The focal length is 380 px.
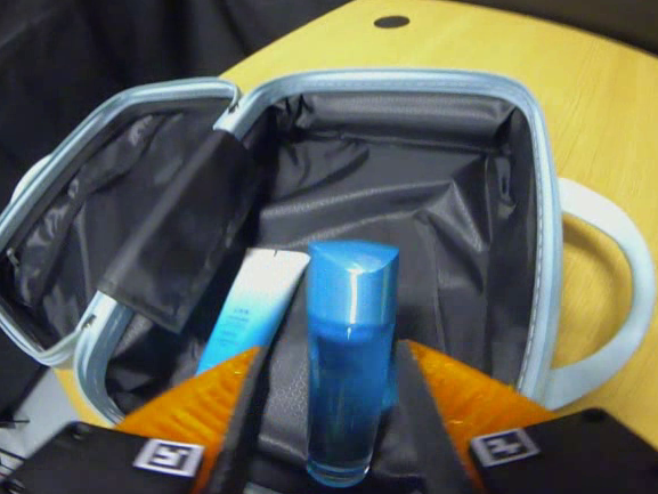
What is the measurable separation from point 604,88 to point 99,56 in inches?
41.88

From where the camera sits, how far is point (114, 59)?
70.7 centimetres

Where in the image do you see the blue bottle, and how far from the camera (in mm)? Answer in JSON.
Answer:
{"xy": [349, 358], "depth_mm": 125}

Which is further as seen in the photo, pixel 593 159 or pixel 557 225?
pixel 593 159

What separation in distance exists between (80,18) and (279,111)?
0.77 meters

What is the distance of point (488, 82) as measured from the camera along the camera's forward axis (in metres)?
0.24

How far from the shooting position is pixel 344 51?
0.47m

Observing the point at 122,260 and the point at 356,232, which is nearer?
the point at 122,260

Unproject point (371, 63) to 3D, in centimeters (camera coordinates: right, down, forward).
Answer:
(6.0, -28.7, 44.1)

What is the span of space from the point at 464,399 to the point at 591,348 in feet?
0.61

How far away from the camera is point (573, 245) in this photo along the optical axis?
0.25 metres

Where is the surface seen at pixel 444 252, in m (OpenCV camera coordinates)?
(0.085, 0.006, 0.259)

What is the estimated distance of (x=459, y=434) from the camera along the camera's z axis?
0.248 ft

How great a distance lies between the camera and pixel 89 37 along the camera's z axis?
1.982 feet

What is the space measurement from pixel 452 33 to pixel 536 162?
367 mm

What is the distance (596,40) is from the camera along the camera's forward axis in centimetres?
34.9

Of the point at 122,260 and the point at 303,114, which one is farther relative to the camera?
the point at 303,114

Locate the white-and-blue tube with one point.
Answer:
[256, 308]

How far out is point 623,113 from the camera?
0.28m
